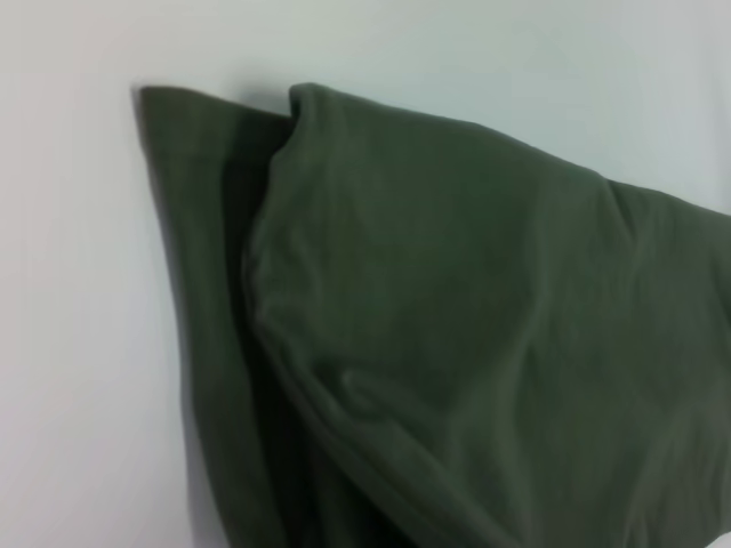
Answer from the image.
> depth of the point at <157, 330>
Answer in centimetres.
19.3
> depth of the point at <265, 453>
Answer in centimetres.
21.2
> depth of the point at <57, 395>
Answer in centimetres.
17.1
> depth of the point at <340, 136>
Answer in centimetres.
25.1
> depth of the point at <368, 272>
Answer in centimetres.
25.5
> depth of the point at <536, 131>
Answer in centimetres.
36.6
